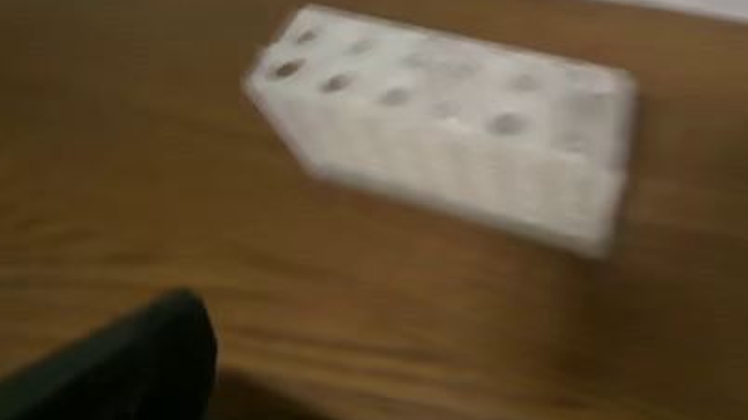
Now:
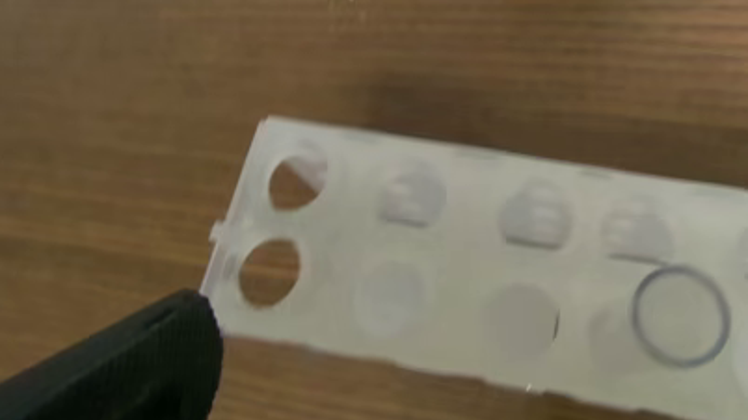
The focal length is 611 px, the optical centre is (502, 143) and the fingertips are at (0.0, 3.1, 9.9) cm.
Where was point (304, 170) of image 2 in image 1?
[315, 30]
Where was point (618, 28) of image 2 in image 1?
[548, 22]
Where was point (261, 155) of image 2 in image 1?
[298, 24]
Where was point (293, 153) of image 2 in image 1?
[313, 24]
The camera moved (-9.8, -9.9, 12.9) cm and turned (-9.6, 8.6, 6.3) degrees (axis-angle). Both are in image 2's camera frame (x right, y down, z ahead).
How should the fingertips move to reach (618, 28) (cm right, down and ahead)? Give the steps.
Match in image 1: (548, 22)
Lens distortion: small
With the camera's turn undone = (548, 22) rotated by (9.6, -8.6, -6.3) degrees = (436, -89)
Shift in x = 436 - 618 = -182 px
Pixels from centre = 436 - 502 = -66 px
Depth = (focal length * move right - pixels from centre * move ahead) / shift = (611 * (-9.8) - (-66) * 12.9) / (-182) = (-5987.8 - (-851.4)) / (-182) = -5136.4 / (-182) = 28.2 cm
Right of the camera = (x - centre x) * depth / focal length = (618 - 502) * 28.2 / 611 = 5.4 cm
Down from the camera = (y - centre y) * depth / focal length = (28 - 143) * 28.2 / 611 = -5.3 cm
Offset = (right, down, depth) - fingertips = (5.4, -5.3, 28.2) - (0.0, 3.1, 9.9) = (5.4, -8.4, 18.3) cm
Between the fingers? no
